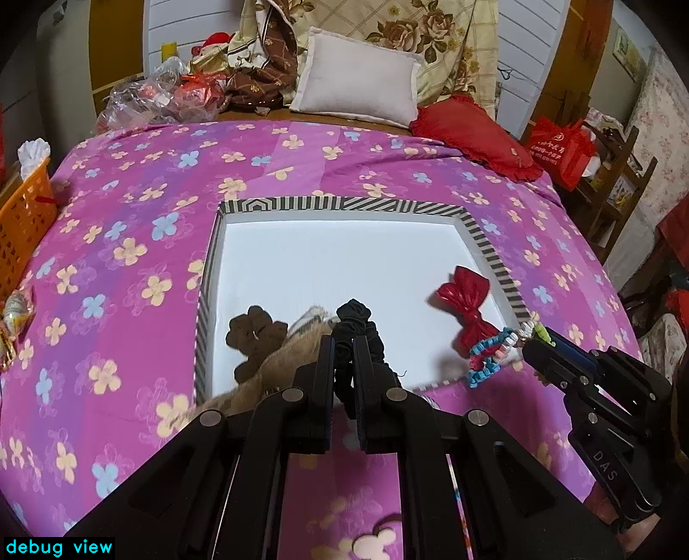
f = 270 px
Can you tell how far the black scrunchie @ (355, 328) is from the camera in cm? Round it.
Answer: 13 centimetres
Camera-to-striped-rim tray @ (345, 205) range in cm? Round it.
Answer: 32 centimetres
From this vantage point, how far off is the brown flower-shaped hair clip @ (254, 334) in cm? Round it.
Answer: 21 centimetres
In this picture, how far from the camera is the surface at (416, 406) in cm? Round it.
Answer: 7 centimetres
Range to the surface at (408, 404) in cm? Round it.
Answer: 7 centimetres
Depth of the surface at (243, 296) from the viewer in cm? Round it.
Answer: 25 centimetres
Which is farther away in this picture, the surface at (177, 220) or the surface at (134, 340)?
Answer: the surface at (177, 220)
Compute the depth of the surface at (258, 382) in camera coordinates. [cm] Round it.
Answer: 16 centimetres
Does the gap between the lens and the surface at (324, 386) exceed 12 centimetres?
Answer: no
